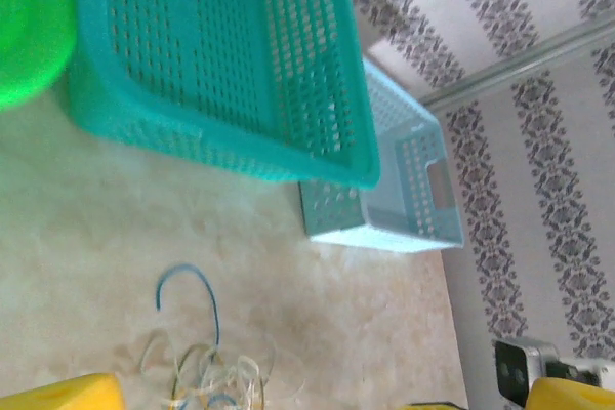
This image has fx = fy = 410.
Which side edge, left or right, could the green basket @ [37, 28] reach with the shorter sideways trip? left
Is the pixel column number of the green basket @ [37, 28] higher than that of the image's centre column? no
